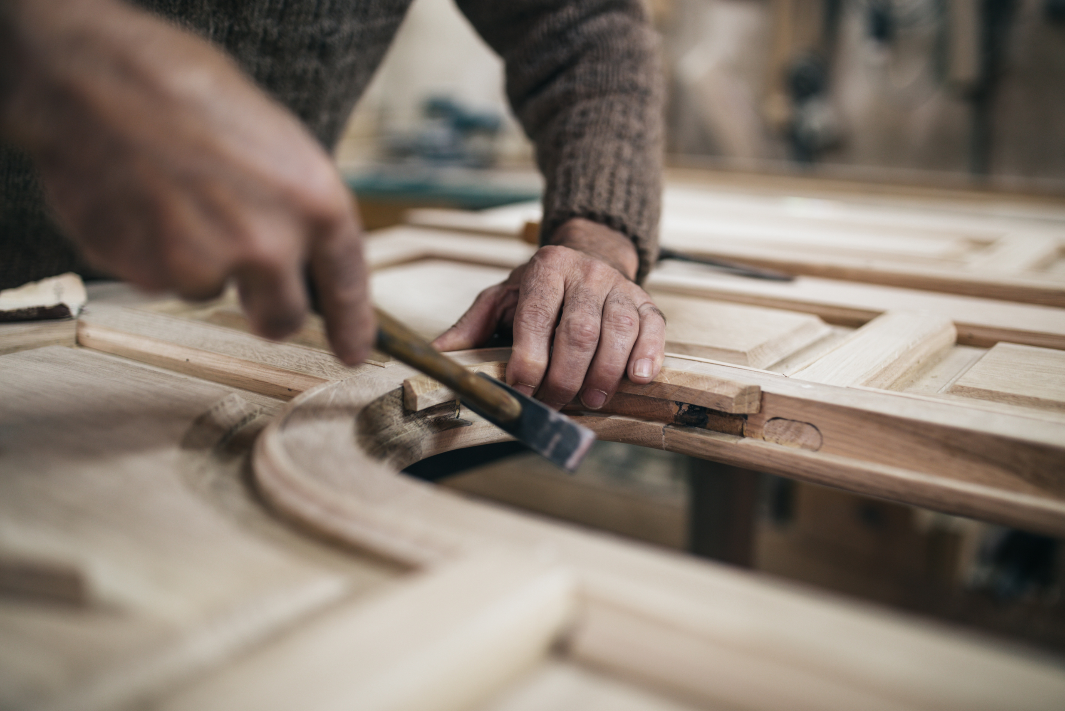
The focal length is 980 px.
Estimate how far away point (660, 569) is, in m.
0.413
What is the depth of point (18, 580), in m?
0.406
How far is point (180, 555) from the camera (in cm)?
41.9
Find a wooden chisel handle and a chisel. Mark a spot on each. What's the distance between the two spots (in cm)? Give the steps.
Wooden chisel handle: at (434, 364), depth ≈ 54.1 cm
Chisel: at (491, 398), depth ≈ 56.1 cm
Offset in the image plane ≈ 3.6 cm
Depth offset = 56.1 − 54.1 = 2.0 cm
Total distance = √(offset in the image plane² + depth offset²) = √(3.6² + 2.0²) = 4.1 cm
